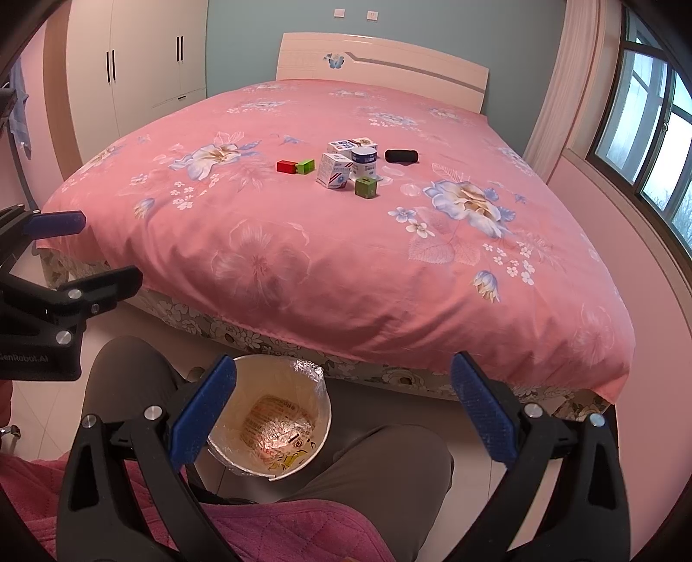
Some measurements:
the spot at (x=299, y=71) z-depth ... 1739 millimeters
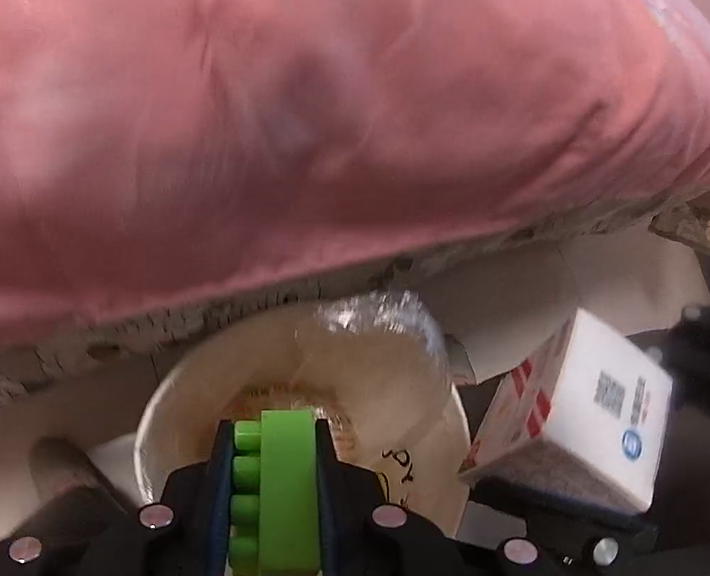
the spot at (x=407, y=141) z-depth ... 172 millimeters
